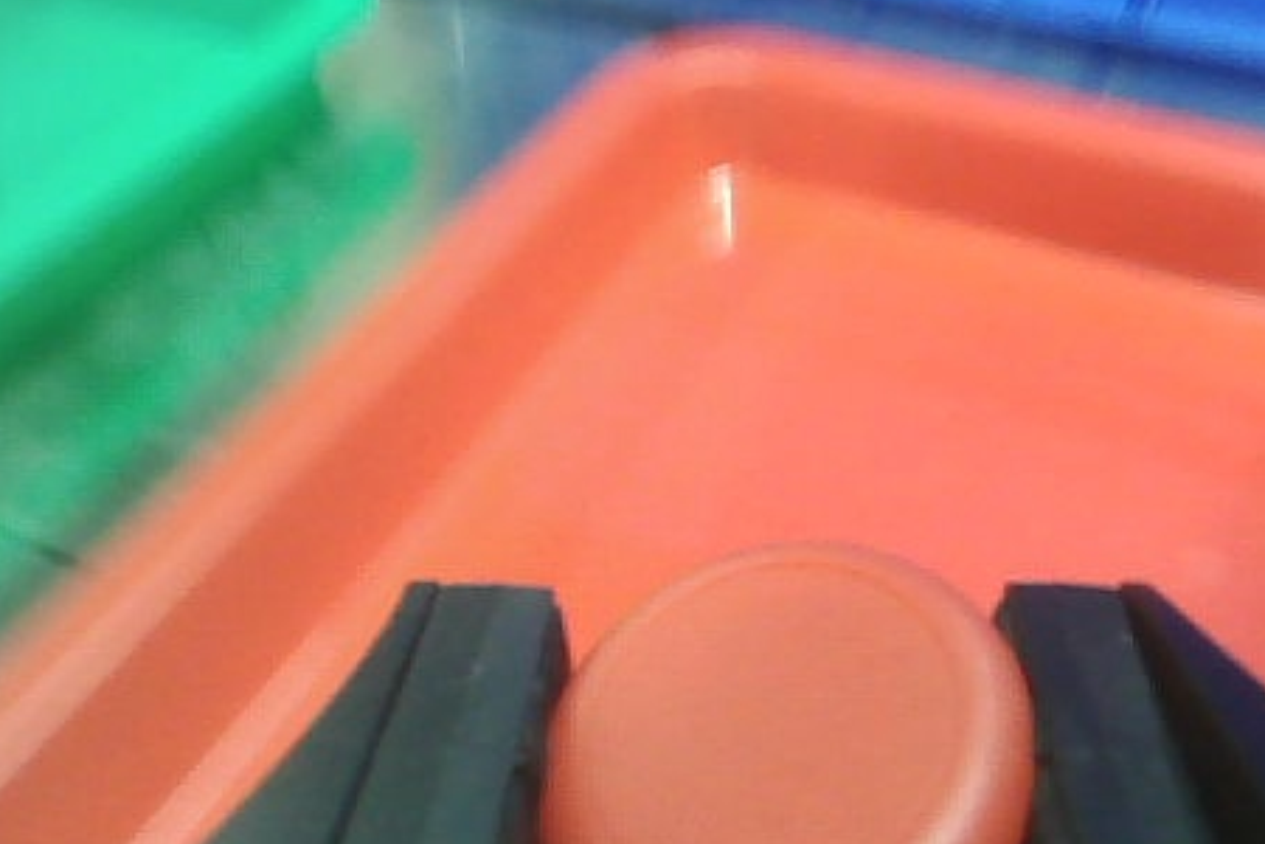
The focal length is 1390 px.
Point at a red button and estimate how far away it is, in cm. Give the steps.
Position in the image: (794, 752)
Edges: (549, 784), (1030, 784)
Size in pixels = 1030 − 549 = 481 px
True size ≈ 3.1 cm
Depth = focal length × true size / size in pixels = 1390 × 3.1 / 481 = 9.0 cm
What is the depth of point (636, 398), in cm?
29.2
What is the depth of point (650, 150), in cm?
33.1
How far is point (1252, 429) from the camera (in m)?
0.285
